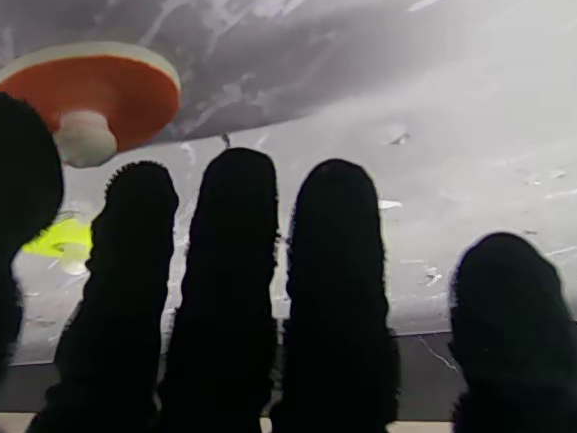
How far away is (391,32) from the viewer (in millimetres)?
113

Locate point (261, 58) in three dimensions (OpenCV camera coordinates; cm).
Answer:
(-0.6, -3.2, 11.4)

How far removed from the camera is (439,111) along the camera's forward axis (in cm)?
14.6

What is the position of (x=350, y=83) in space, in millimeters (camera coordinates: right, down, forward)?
(13, -30, 128)

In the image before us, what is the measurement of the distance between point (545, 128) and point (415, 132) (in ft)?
0.11

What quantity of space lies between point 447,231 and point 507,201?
3.3cm

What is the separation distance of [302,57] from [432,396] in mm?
503

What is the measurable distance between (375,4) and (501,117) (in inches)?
2.50

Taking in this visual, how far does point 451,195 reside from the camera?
0.20 metres

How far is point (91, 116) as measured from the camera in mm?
109

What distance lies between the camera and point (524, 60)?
13.1cm

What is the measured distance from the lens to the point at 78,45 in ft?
0.33

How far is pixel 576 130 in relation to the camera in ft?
0.55

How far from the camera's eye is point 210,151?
149 mm

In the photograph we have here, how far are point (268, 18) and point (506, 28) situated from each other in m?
0.05

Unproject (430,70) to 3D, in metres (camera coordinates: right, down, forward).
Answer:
(0.029, -0.031, 0.128)

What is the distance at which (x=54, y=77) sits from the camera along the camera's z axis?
0.332 ft
